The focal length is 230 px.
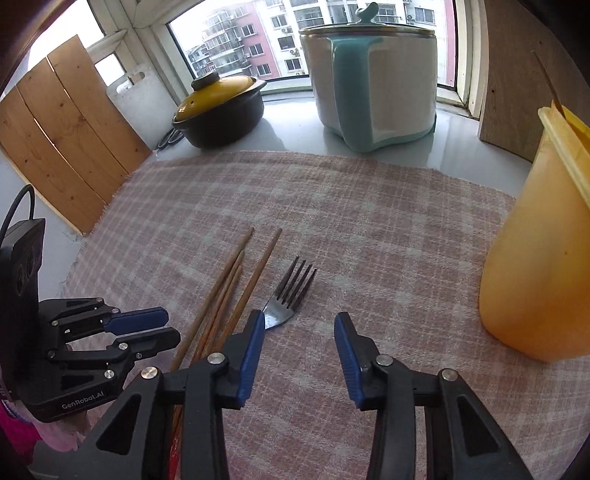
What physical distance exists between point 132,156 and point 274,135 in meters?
0.389

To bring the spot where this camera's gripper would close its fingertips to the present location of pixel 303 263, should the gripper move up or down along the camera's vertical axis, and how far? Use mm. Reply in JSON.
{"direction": "up", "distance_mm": 31}

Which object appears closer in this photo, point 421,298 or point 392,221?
point 421,298

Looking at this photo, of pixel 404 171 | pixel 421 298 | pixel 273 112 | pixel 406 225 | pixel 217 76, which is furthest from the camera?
pixel 273 112

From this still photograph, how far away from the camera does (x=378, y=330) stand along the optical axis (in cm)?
14.8

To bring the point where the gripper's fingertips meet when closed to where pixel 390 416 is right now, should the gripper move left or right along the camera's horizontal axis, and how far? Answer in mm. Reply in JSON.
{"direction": "right", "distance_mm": 26}

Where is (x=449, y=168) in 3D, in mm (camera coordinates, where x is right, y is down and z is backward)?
(178, -103, -205)

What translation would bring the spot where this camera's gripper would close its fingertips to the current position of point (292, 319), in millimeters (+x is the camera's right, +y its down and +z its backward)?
(-4, 11, -39)

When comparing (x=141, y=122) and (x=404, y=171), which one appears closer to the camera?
(x=404, y=171)

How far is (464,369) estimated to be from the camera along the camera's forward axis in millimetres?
114

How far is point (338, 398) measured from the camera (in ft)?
0.430

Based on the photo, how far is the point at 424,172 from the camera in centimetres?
20.4

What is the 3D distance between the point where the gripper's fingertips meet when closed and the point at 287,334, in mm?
41

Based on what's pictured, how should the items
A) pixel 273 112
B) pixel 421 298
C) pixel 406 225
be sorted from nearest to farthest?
1. pixel 421 298
2. pixel 406 225
3. pixel 273 112

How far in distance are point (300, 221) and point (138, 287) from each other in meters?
0.211

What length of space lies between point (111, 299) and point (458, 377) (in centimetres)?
36.1

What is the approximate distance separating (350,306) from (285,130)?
28.2cm

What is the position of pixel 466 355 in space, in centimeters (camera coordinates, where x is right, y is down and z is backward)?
(12.3, 7.2, -11.8)

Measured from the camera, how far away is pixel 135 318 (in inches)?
5.80

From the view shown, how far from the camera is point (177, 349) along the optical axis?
176 millimetres

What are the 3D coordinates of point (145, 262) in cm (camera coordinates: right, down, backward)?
(-19.4, 0.8, -24.4)

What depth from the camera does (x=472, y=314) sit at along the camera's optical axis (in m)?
0.131

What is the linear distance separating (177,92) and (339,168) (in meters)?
0.555

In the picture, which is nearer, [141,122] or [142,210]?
[142,210]

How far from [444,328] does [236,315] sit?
6.40 inches

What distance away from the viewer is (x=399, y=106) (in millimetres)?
186

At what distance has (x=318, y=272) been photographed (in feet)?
0.597
